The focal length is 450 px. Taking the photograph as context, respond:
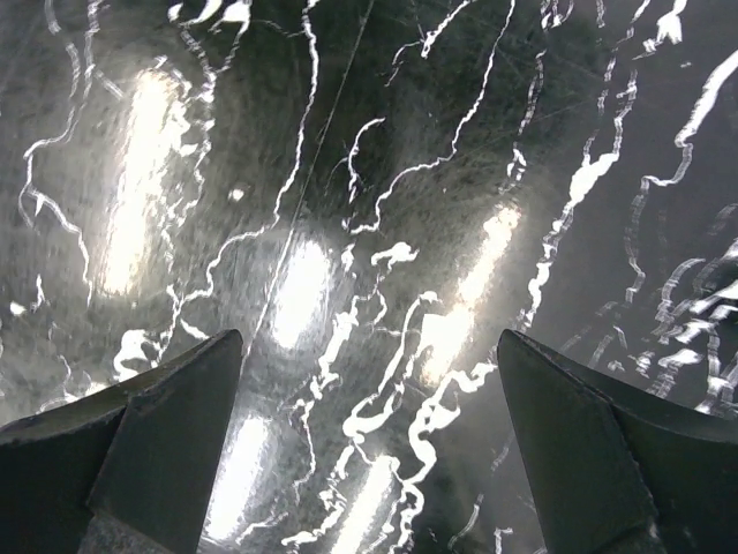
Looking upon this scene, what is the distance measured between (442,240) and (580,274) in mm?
80

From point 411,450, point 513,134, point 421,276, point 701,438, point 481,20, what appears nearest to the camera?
point 701,438

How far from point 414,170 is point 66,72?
152 millimetres

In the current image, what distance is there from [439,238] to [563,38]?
10.3 cm

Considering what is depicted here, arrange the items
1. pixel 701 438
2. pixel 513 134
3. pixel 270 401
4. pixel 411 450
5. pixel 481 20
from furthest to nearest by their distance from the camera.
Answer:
pixel 411 450, pixel 270 401, pixel 513 134, pixel 481 20, pixel 701 438

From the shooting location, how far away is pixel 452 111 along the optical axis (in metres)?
0.20

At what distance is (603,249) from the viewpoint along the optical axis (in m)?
0.24

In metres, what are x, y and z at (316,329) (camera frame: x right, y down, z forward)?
(-0.030, 0.025, 0.241)

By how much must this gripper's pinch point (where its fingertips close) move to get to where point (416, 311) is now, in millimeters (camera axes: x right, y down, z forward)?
(25, -4, 93)

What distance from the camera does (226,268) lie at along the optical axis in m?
0.22

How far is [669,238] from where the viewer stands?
238 millimetres

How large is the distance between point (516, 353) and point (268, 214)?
13.3 cm

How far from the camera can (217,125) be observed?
0.20 metres

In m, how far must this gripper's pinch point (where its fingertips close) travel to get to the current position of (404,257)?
0.09

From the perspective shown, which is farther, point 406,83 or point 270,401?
point 270,401

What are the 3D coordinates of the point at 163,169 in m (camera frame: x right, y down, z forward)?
(-0.094, -0.051, 0.202)

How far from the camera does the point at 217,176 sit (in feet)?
0.67

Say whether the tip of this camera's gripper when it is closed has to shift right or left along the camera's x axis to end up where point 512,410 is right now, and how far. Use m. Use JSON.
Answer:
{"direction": "right", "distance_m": 0.044}

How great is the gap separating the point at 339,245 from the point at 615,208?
0.14 metres

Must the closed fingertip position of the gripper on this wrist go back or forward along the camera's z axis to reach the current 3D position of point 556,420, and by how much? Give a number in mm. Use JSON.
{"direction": "back", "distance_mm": 45}

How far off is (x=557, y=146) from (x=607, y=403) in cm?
16.1

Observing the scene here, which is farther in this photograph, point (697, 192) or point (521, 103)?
point (697, 192)

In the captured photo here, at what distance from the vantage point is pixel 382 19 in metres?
0.19

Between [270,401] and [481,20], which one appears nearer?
[481,20]

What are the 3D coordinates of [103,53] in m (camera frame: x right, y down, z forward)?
(-0.110, -0.093, 0.182)

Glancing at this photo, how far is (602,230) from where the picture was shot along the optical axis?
0.764ft

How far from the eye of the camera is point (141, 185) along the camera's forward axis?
20.3cm
